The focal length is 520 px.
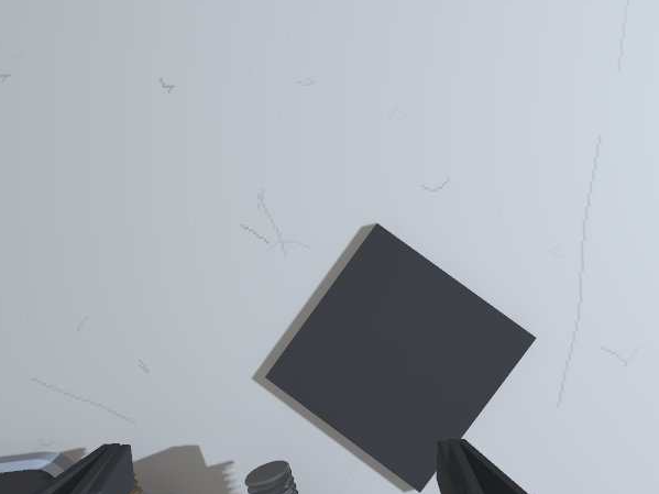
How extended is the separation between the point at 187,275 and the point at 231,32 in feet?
0.22

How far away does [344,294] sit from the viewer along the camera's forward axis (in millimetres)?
140

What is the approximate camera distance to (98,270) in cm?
14.6

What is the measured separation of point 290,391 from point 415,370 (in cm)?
3.4

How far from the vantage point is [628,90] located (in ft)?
0.45

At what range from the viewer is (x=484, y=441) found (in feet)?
0.46

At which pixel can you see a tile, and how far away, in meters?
(399, 357), 0.139 meters

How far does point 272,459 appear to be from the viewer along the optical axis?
144 millimetres

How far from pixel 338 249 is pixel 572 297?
0.06m

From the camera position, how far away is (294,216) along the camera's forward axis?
0.14 metres

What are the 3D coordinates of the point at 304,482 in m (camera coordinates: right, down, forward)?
(-0.007, 0.065, 0.144)

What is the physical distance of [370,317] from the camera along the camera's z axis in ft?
0.46

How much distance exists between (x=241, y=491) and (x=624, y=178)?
0.438ft

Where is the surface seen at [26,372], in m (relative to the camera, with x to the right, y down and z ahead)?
(-0.086, 0.036, 0.148)

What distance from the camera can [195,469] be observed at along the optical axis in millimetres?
146
